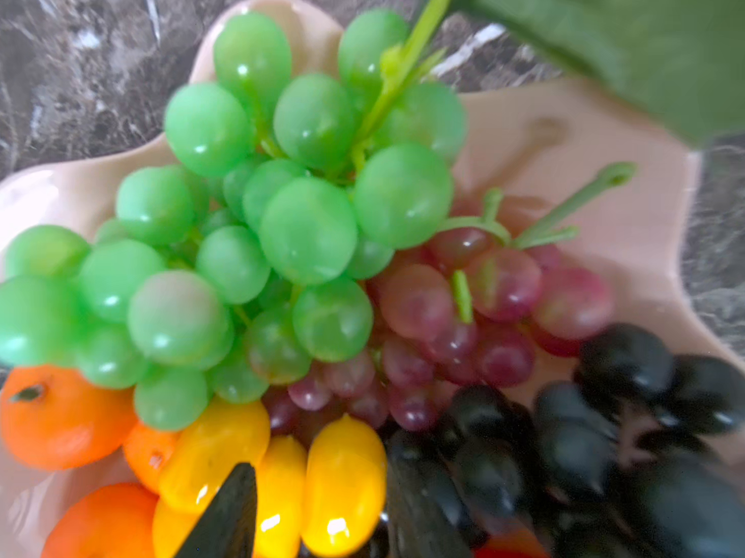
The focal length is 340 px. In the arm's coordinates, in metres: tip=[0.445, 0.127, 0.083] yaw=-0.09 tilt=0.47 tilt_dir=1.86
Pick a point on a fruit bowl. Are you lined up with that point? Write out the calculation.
Fruit bowl: at (548, 131)
Going straight down, the gripper lands at: (328, 447)
Gap right in the picture ≈ 0.058 m
Gap up in the picture ≈ 0.087 m
Picture right, in the arm's axes = (cos(yaw), sin(yaw)) = (cos(-0.09), sin(-0.09)) = (0.996, -0.090)
Picture up, in the arm's axes = (-sin(yaw), cos(yaw)) = (0.090, 0.996)
Move = gap right × picture right + gap up × picture up = 0.058 × (0.996, -0.090) + 0.087 × (0.090, 0.996) = (0.066, 0.081) m
Target = tip + move = (0.445, 0.127) + (0.066, 0.081) = (0.511, 0.208) m
Distance to move = √(0.066² + 0.081²) = 0.104 m
Lined up (within 0.02 m)? 0.104 ≥ 0.02, so no
